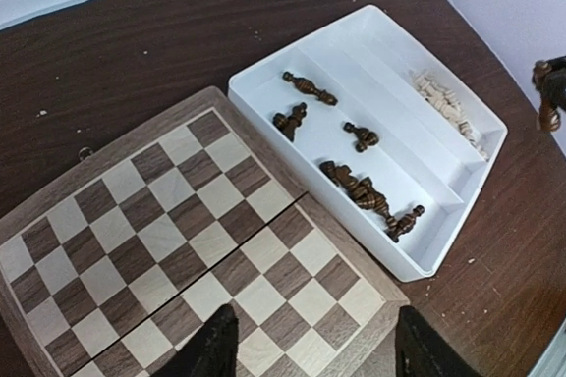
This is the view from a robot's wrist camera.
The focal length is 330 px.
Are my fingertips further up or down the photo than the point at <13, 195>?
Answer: down
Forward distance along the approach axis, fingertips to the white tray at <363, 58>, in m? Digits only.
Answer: 0.369
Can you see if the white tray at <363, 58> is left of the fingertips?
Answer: no
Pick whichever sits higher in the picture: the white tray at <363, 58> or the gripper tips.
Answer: the white tray at <363, 58>
